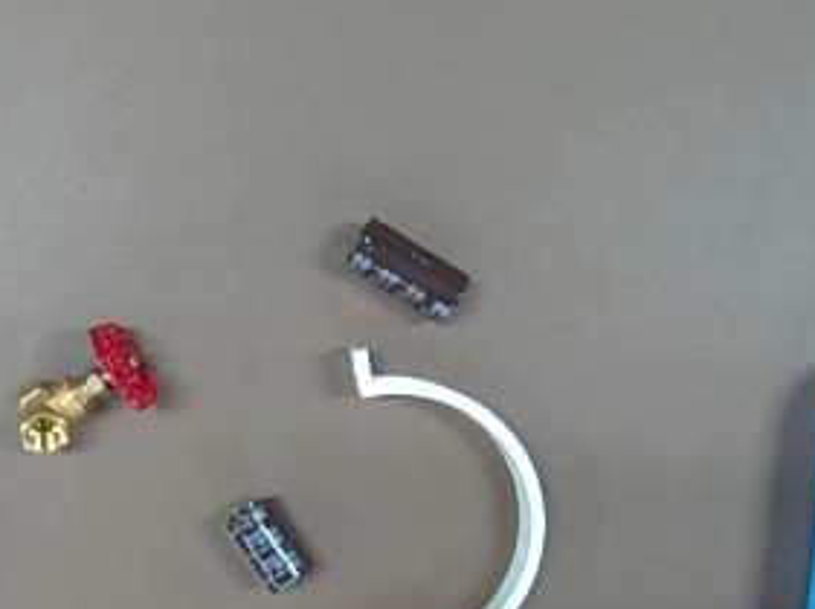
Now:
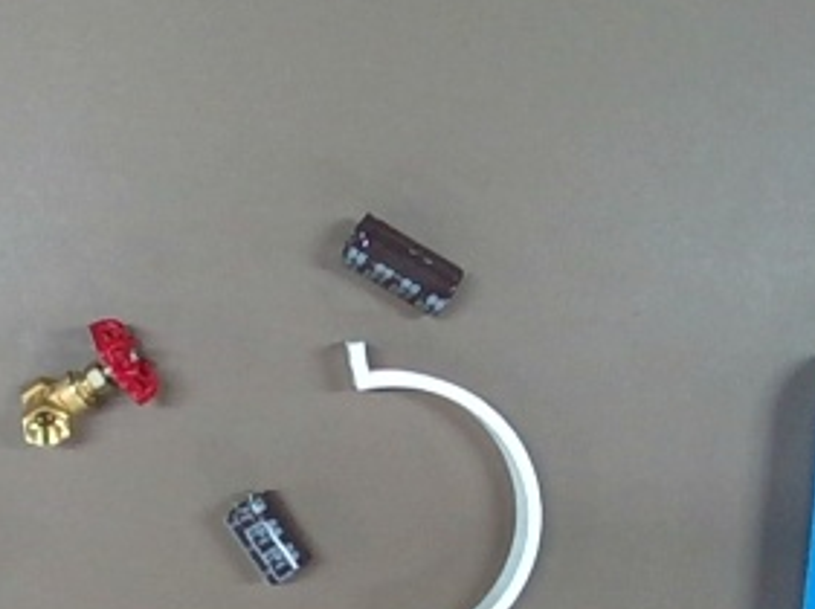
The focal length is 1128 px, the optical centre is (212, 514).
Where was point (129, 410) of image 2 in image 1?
[128, 416]
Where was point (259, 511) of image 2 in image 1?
[260, 519]
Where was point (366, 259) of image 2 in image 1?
[371, 264]
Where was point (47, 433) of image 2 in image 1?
[45, 439]
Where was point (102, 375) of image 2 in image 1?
[102, 381]
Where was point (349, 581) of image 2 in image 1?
[350, 589]
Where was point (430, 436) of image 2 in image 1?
[434, 443]
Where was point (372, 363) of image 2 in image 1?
[376, 370]
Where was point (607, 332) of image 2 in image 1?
[614, 339]
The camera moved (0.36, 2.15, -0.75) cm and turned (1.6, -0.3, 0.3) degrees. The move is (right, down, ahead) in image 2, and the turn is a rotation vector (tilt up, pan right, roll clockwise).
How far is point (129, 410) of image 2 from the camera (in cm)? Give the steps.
Match in image 1: (128, 416)
Lens distortion: small
With the camera's turn undone = (128, 416) rotated by (-1.6, 0.3, -0.3) degrees = (134, 448)
Parallax in y = 448 - 410 = 38 px
Pixels from centre = 448 - 514 = -66 px
Depth = (focal length * move down - pixels from centre * move ahead) / parallax = (1128 * 2.15 - (-66) * (-0.75)) / 38 = (2425.2 - 49.5) / 38 = 2375.7 / 38 = 62.5 cm
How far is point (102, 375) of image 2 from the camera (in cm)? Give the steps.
Match in image 1: (102, 381)
Lens distortion: small
With the camera's turn undone = (102, 381) rotated by (-1.6, 0.3, -0.3) degrees = (108, 413)
Parallax in y = 413 - 375 = 38 px
Pixels from centre = 413 - 514 = -101 px
Depth = (focal length * move down - pixels from centre * move ahead) / parallax = (1128 * 2.15 - (-101) * (-0.75)) / 38 = (2425.2 - 75.75) / 38 = 2349.45 / 38 = 61.8 cm
